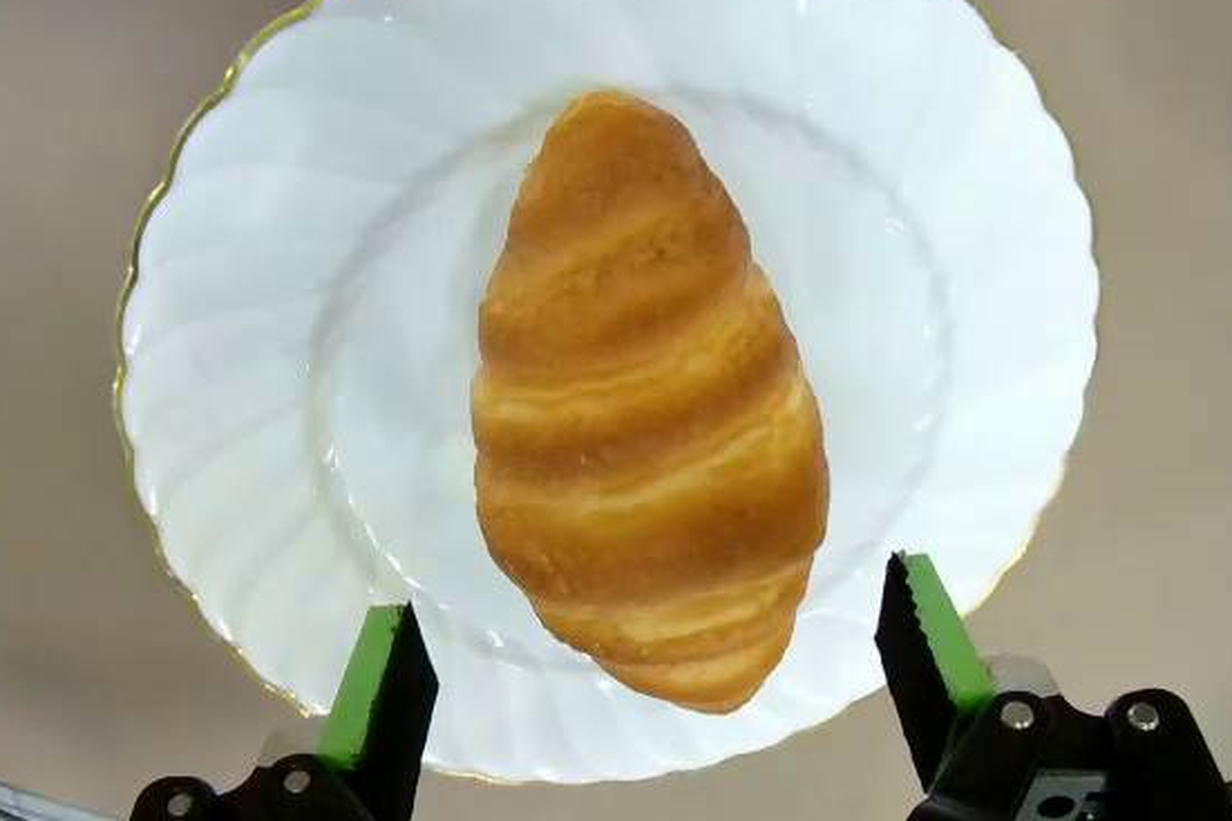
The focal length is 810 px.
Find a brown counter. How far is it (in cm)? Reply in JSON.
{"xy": [1, 48], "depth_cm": 12.4}
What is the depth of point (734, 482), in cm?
13.6
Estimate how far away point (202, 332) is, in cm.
14.7
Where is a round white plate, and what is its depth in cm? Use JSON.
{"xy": [294, 271], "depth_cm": 14.5}
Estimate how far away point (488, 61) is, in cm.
13.3
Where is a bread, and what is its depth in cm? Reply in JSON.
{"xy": [649, 406], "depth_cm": 13.4}
